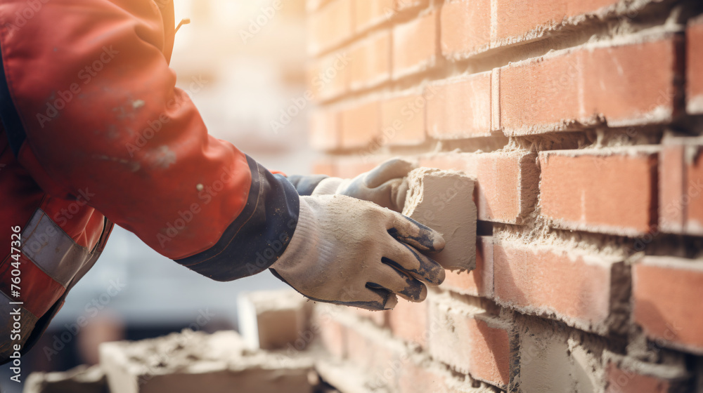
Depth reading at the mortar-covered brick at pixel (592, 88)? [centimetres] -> 63.2 cm
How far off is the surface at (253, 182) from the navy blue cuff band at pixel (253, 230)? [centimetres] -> 5.0 cm
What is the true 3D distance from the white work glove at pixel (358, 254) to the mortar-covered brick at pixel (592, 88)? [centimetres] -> 29.7 cm
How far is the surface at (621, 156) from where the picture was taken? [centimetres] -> 61.4 cm
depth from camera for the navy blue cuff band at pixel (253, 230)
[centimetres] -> 69.9 cm
